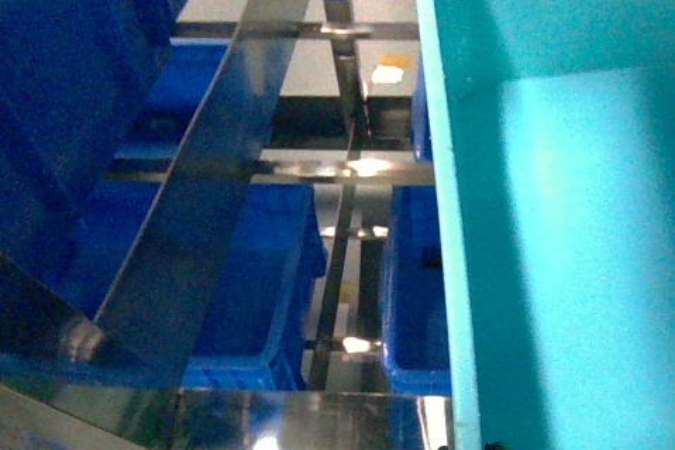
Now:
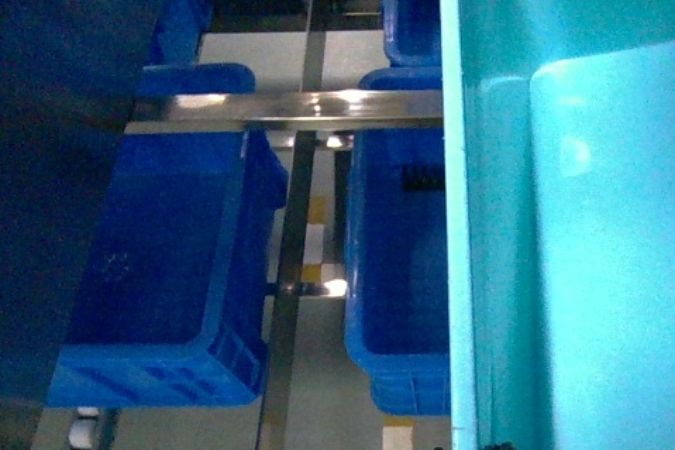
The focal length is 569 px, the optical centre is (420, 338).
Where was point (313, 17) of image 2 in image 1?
[354, 138]
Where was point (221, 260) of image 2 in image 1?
[283, 299]
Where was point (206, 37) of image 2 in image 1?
[264, 151]
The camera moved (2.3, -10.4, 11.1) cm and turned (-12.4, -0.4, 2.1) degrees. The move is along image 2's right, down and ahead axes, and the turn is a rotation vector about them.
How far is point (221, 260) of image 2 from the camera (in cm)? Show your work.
Match in image 1: (283, 299)
Lens distortion: small
With the camera's turn undone = (283, 299) rotated by (12.4, 0.4, -2.1) degrees = (278, 177)
Disparity in y = 177 - 260 = -83 px
Pixels from centre = 177 - 338 = -161 px
Depth = (focal length × move down - pixels from centre × move ahead) / disparity = (569 × (-10.4) - (-161) × 11.1) / (-83) = (-5917.6 - (-1787.1)) / (-83) = -4130.5 / (-83) = 49.8 cm
